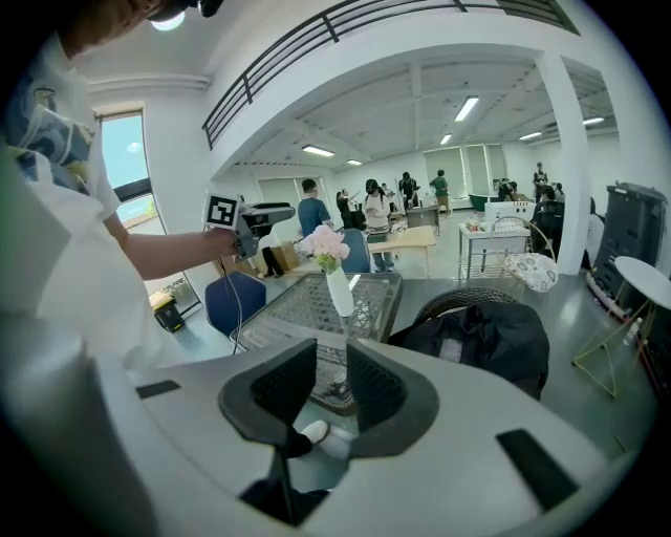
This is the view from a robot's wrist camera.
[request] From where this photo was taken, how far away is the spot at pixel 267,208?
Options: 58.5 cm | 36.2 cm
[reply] 36.2 cm
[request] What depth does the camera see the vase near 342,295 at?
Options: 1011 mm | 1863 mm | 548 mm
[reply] 548 mm
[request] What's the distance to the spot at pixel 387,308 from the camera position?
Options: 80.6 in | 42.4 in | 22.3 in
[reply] 22.3 in
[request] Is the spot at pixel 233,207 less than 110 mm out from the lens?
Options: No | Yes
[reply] No
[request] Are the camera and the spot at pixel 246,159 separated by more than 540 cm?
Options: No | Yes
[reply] No
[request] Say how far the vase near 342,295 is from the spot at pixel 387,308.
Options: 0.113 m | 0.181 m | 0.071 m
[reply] 0.181 m
